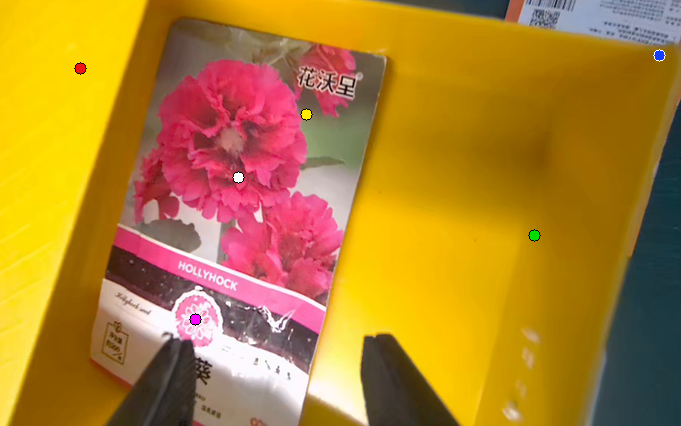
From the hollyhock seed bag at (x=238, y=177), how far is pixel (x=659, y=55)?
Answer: 14.0 centimeters
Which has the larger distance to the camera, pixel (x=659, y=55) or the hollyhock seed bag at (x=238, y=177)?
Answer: the hollyhock seed bag at (x=238, y=177)
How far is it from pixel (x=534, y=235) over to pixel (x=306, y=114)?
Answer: 9.8 centimeters
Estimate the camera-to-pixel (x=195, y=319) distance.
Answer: 17.5 centimeters
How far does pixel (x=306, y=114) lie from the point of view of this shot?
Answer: 16.1 centimeters
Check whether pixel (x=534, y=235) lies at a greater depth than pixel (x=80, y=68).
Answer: yes
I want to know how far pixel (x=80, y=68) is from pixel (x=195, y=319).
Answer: 11.2 centimeters
